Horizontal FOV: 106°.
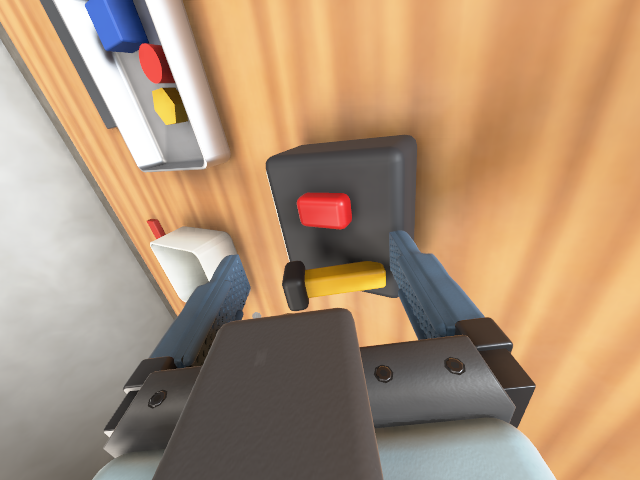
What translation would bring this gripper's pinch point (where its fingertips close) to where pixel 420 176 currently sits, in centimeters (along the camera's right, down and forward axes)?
(7.7, -6.1, 2.2)

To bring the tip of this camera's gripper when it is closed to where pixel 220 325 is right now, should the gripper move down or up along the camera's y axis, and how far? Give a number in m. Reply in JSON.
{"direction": "down", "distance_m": 0.028}

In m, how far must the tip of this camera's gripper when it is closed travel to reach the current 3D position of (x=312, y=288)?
0.020

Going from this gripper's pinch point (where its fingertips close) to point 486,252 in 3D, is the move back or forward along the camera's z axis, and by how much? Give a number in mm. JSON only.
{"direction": "forward", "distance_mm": 26}

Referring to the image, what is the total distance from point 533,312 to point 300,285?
0.185 metres

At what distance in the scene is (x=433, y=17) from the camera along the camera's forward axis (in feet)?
0.444

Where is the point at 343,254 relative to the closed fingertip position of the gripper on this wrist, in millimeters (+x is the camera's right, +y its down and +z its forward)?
(20, -3, 22)

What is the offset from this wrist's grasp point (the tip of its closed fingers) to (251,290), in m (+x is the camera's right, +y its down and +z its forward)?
(-0.104, 0.065, 0.220)

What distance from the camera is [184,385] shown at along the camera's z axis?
6.8cm

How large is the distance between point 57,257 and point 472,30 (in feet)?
12.582

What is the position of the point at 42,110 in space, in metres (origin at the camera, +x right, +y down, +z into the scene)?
(-2.763, -1.289, 2.403)

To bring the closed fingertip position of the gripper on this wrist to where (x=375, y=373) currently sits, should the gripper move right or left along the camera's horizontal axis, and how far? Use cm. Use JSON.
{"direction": "right", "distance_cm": 1.7}

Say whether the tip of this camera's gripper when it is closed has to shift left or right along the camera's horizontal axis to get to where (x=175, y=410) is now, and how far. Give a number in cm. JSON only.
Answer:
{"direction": "left", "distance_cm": 3.4}

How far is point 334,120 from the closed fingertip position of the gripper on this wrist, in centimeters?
11.3

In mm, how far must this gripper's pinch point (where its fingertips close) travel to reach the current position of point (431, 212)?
101

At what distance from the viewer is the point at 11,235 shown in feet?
7.604

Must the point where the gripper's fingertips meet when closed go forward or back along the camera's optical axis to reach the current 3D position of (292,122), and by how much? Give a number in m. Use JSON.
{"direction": "forward", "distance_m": 0.049}

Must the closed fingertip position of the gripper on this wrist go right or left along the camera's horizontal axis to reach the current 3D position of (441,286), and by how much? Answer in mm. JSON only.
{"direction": "right", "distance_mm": 52}

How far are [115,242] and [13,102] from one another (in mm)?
1556

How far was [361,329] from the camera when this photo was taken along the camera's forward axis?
0.297 metres
